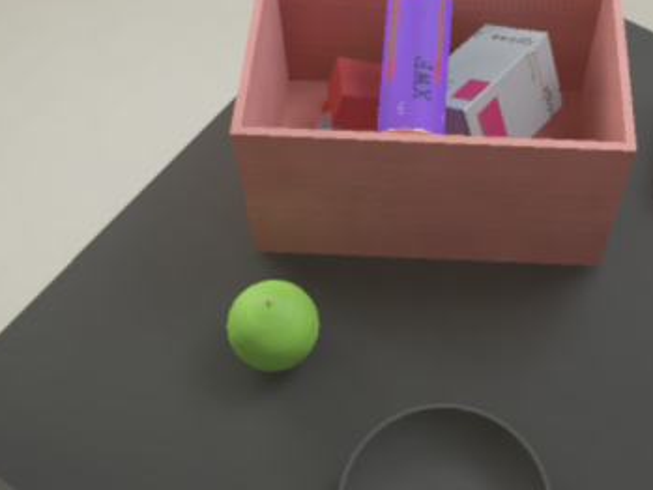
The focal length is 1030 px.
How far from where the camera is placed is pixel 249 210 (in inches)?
33.69

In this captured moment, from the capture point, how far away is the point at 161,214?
93.8 centimetres

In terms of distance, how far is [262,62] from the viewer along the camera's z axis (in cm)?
85.3

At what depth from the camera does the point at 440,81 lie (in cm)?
80.3

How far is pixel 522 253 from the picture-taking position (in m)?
0.877

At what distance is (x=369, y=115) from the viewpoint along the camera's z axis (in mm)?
881

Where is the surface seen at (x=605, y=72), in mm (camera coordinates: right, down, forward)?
(235, -146, 845)

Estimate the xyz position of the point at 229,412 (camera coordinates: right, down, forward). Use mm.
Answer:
(-76, 132, 837)

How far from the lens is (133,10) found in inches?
74.68

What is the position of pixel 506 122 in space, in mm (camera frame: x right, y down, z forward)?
(149, -102, 843)

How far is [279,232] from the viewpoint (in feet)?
2.894

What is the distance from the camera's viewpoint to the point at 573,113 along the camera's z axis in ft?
3.173
